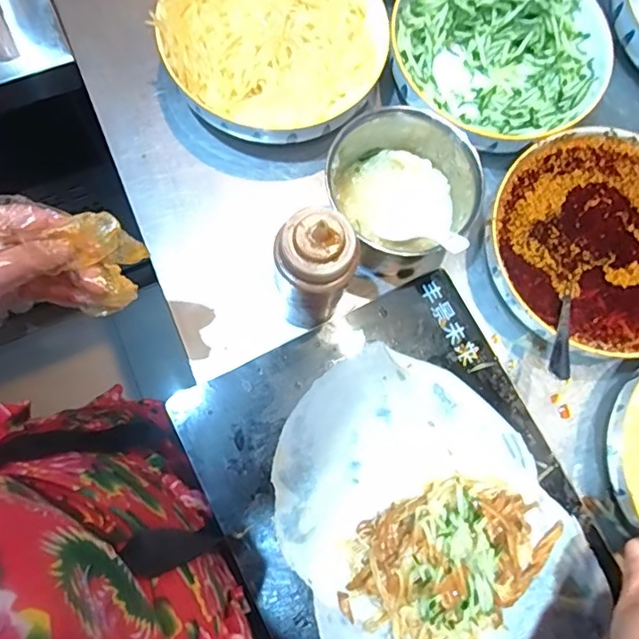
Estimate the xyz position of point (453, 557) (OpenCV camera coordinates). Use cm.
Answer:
(10.6, 18.8, 43.6)

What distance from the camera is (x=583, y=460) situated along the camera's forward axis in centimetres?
54.8

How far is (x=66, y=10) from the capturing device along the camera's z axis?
0.663m

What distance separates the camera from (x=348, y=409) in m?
0.513

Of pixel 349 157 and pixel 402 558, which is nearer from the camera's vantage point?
pixel 402 558

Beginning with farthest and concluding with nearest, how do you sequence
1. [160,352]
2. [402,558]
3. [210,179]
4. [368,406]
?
[160,352] → [210,179] → [368,406] → [402,558]

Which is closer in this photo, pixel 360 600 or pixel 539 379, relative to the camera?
pixel 360 600

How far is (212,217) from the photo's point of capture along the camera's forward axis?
57.9cm

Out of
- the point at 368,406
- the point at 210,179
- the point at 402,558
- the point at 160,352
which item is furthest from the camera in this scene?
the point at 160,352

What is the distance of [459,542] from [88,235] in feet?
1.172

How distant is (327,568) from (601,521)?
26.8cm

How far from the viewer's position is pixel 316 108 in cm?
55.6

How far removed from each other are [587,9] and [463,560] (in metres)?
0.580

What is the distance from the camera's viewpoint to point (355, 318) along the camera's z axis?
21.11 inches

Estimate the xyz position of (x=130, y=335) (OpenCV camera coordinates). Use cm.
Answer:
(-44.4, 3.9, 129.9)

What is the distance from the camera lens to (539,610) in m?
0.484

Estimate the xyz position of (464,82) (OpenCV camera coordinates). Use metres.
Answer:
(0.162, -0.265, 0.619)

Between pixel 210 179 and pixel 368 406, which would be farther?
pixel 210 179

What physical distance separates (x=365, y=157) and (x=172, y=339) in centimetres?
85.6

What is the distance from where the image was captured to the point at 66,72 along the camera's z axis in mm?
614

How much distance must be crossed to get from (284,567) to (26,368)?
3.374 feet

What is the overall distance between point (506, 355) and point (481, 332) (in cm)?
4.3

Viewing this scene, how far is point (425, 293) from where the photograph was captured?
0.549 meters
